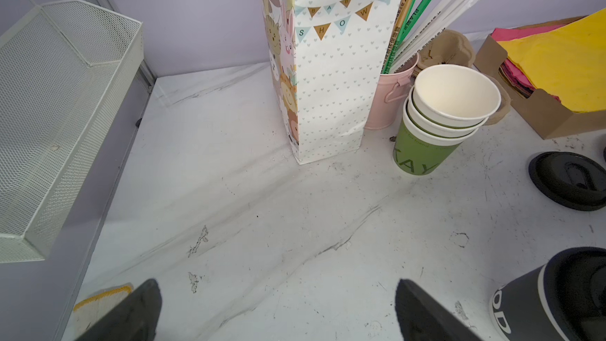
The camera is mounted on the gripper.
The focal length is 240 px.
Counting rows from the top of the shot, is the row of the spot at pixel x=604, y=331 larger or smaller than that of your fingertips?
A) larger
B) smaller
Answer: A) larger
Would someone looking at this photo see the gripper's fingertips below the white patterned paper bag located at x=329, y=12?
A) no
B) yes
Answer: B) yes
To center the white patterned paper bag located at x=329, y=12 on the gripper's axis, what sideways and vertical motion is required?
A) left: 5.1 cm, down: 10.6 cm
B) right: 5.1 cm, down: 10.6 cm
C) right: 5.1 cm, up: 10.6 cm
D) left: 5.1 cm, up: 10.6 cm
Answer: C) right: 5.1 cm, up: 10.6 cm
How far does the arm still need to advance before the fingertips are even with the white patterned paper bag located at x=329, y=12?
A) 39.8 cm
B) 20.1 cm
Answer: B) 20.1 cm
